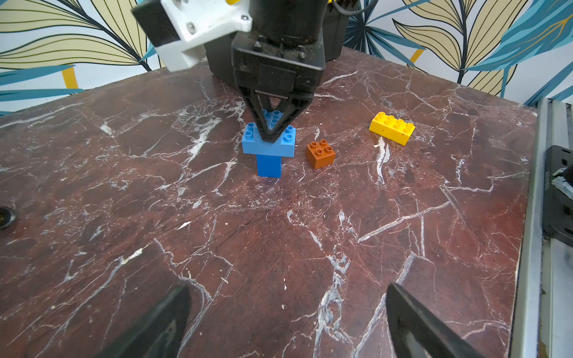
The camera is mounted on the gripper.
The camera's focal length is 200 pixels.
(1) Tell me the width of the orange block in the real world.
Solution: 3.8 cm
(2) How far do you reckon the orange block near (321, 154) is from the square blue brick near (269, 163)?
Solution: 7.5 cm
(3) Can you tell how far the yellow brick near (392, 128) is from the camera?
Solution: 33.2 cm
